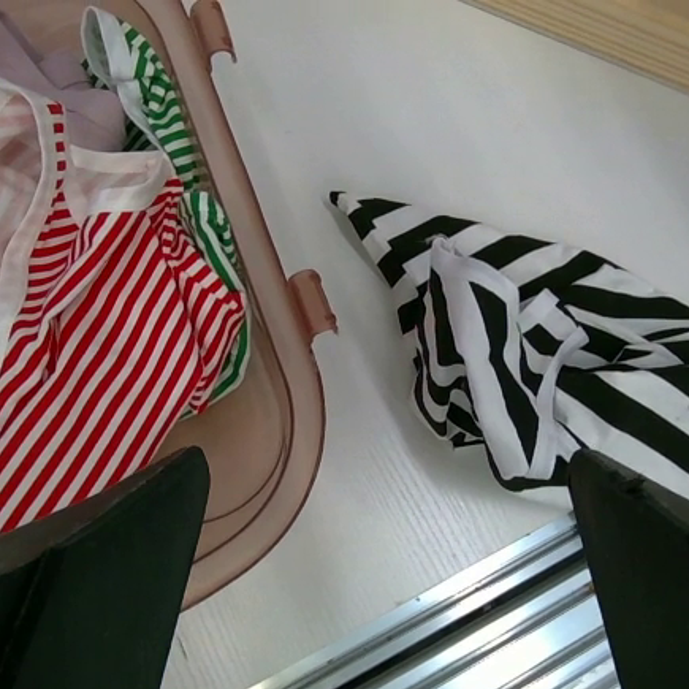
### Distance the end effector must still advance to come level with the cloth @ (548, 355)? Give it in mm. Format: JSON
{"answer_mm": 186}

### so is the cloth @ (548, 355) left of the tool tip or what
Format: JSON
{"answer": false}

